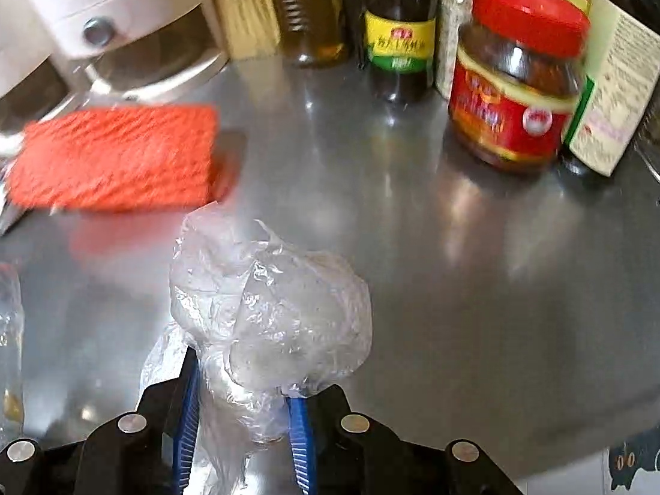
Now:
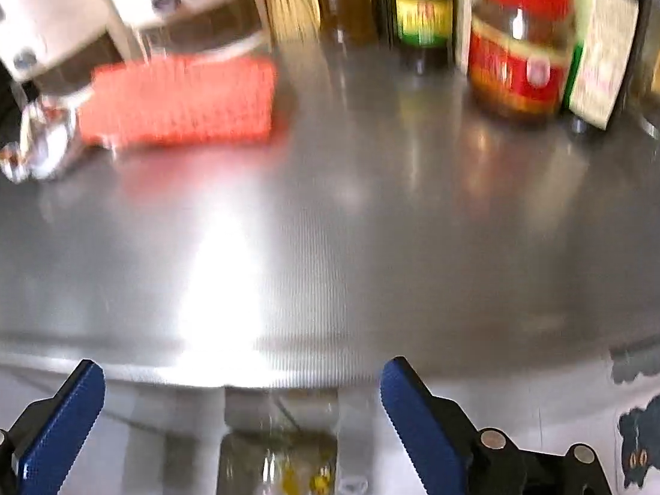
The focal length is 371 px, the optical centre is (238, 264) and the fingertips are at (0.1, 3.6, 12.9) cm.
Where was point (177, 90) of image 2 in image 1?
[106, 151]
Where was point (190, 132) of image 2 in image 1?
[122, 198]
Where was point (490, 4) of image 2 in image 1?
[482, 30]
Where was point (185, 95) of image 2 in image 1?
[114, 157]
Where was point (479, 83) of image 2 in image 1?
[463, 123]
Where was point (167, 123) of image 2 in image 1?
[97, 190]
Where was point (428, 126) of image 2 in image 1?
[401, 171]
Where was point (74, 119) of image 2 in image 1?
[7, 180]
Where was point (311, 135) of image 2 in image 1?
[265, 186]
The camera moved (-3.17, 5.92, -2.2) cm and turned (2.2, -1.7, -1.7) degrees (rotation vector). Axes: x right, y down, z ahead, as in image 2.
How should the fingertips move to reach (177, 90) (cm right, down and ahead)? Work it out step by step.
Same point in image 1: (106, 151)
Lens distortion: too large to triangulate
Depth by eye ≈ 24.8 cm
Right of the camera ≈ -4.4 cm
Down from the camera ≈ -12.7 cm
Offset = (right, down, depth) - fingertips = (-4.4, -12.7, 24.8) - (0.1, 3.6, 12.9) = (-4.5, -16.3, 11.9) cm
Between the fingers? no
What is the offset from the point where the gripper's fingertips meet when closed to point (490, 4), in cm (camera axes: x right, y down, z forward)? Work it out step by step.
Same point in image 1: (482, 30)
Lens distortion: too large to triangulate
Depth by eye ≈ 15.6 cm
Right of the camera ≈ 16.9 cm
Down from the camera ≈ -17.4 cm
Offset = (right, down, depth) - fingertips = (16.9, -17.4, 15.6) - (0.1, 3.6, 12.9) = (16.8, -21.0, 2.7) cm
Between the fingers? no
